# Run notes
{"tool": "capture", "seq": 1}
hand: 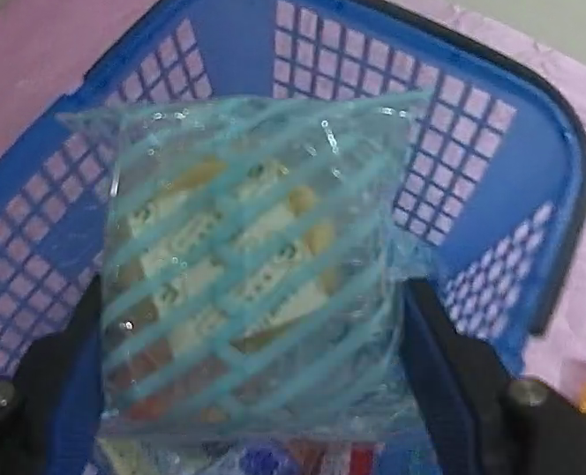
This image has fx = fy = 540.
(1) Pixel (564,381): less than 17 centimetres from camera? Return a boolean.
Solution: false
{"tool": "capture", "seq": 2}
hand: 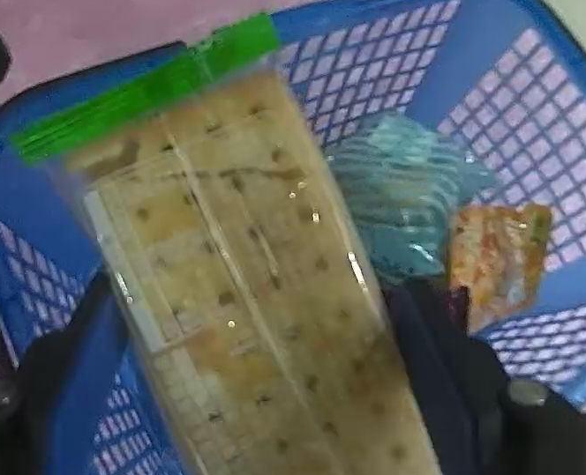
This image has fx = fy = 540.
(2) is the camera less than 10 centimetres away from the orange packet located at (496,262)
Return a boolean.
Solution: false
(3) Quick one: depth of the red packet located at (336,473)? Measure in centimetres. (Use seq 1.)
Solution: 21 centimetres
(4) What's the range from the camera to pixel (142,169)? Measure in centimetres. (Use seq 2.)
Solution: 11 centimetres
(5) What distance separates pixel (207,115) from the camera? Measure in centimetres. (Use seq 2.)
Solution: 12 centimetres
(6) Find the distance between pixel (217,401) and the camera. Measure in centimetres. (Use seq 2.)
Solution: 11 centimetres
